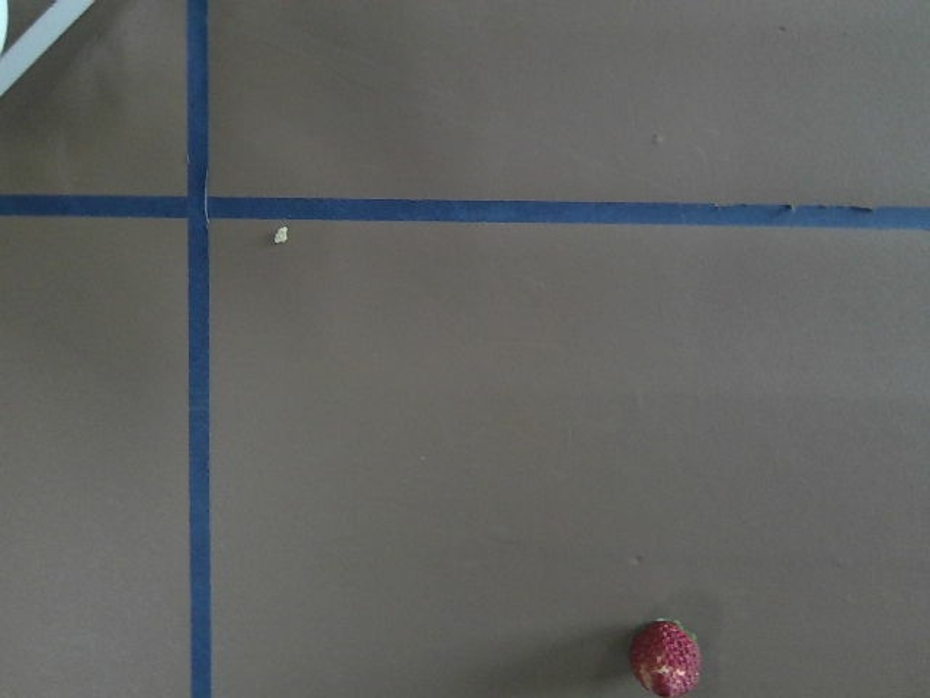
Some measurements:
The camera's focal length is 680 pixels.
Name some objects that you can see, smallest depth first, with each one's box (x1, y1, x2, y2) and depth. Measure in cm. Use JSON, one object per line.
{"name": "red strawberry", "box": [631, 619, 702, 698], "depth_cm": 28.6}
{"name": "white plastic object", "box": [0, 0, 94, 96], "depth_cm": 29.4}

